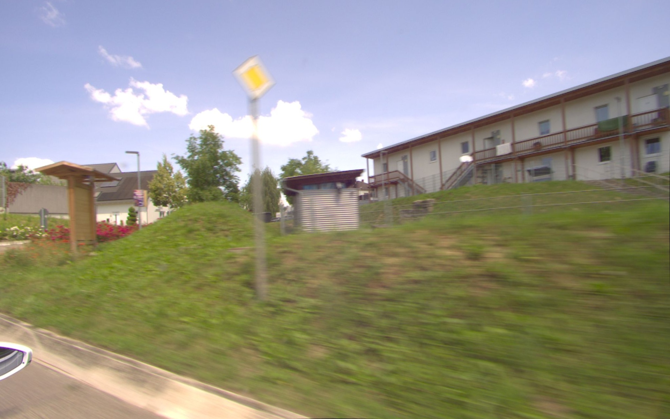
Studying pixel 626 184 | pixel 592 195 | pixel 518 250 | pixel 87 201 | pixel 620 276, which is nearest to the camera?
pixel 620 276

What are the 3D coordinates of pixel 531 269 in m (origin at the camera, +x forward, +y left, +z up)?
(3.35, -1.92, -0.50)

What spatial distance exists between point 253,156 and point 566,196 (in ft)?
59.2

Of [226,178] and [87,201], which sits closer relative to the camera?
[87,201]

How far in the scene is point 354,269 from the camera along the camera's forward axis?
4230 millimetres

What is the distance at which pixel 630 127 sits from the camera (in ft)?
72.7

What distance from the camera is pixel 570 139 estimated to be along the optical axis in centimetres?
2593

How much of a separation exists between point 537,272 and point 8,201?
40414mm

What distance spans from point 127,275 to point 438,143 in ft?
104

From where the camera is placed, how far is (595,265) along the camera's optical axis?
319 centimetres

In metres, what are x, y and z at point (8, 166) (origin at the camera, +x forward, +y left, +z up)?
(35.74, 34.10, 5.00)

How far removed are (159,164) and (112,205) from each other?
16.5m

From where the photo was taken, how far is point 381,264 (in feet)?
13.6

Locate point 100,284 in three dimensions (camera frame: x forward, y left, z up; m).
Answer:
(5.77, 3.96, -1.12)

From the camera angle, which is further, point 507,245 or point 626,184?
point 626,184

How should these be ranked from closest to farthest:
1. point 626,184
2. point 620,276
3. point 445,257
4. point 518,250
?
point 620,276 → point 518,250 → point 445,257 → point 626,184

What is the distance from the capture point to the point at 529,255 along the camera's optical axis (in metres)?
3.47

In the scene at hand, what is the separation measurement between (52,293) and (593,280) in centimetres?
733

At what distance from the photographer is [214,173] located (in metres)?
25.1

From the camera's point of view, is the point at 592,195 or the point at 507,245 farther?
the point at 592,195

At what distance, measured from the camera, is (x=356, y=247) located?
4.67 meters

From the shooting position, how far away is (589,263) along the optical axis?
125 inches

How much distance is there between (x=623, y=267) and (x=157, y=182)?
136 ft
